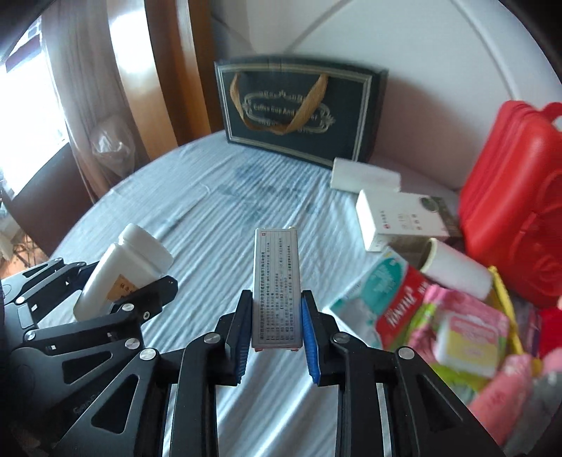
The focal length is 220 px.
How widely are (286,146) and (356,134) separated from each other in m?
0.119

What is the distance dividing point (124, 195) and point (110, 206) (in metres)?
0.035

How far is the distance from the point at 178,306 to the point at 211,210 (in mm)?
132

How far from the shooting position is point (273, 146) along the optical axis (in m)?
0.337

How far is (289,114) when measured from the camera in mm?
274

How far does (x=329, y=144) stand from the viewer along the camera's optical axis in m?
0.282

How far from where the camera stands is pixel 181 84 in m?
0.387

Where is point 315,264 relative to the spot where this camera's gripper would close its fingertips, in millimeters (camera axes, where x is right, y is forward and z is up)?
(38, 90, 12)

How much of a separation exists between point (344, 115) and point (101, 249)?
0.390 m

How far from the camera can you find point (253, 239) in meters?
0.243

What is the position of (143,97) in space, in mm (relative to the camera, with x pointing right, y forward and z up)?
(-392, 438, 419)

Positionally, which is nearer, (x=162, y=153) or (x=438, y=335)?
(x=438, y=335)

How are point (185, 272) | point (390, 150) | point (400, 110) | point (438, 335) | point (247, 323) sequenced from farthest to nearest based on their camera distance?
1. point (390, 150)
2. point (400, 110)
3. point (185, 272)
4. point (438, 335)
5. point (247, 323)

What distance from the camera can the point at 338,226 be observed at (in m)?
0.249

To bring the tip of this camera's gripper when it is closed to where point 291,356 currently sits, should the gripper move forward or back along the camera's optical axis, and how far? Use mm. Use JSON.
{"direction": "forward", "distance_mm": 35}

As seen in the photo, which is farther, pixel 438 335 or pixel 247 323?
pixel 438 335

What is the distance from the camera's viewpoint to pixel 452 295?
147mm

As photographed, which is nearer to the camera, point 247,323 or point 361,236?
point 247,323

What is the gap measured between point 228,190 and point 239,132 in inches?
5.29

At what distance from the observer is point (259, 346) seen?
98 millimetres

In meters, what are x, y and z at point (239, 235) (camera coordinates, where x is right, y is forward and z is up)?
(-0.044, 0.248, 0.007)

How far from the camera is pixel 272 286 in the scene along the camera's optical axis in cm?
11.4

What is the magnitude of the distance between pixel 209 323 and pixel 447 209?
0.310m

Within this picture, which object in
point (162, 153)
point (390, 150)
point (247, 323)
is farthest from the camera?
point (162, 153)

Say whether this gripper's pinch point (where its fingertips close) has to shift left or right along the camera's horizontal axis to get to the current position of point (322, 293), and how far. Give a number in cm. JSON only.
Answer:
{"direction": "right", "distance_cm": 4.3}

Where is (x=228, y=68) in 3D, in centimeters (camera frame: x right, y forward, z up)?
(-7.7, 25.4, 27.1)

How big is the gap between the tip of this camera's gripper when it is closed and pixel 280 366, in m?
0.075
